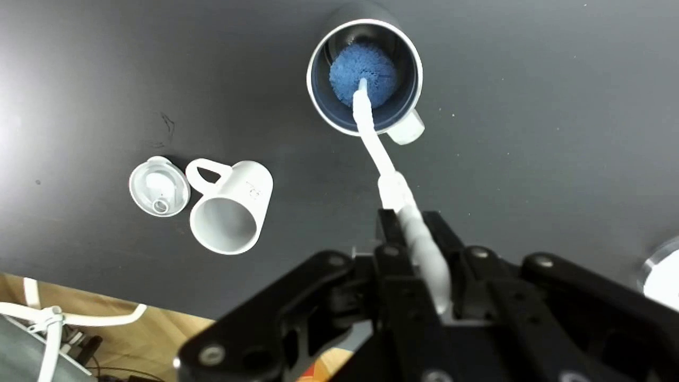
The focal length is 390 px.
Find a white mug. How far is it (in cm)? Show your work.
Pixel: (255, 198)
Edges: (193, 206), (267, 208)
Size in pixels = sqrt((267 - 193)^2 + (208 - 206)^2) = 74 px
Actual size ≈ 8.8 cm
Distance from the camera = focal length * actual size / size in pixels = 390 * 8.8 / 74 = 46.4 cm
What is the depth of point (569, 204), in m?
0.583
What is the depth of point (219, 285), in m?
0.681
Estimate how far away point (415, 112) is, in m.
0.506
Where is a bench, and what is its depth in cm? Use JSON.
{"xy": [530, 158], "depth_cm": 55.1}
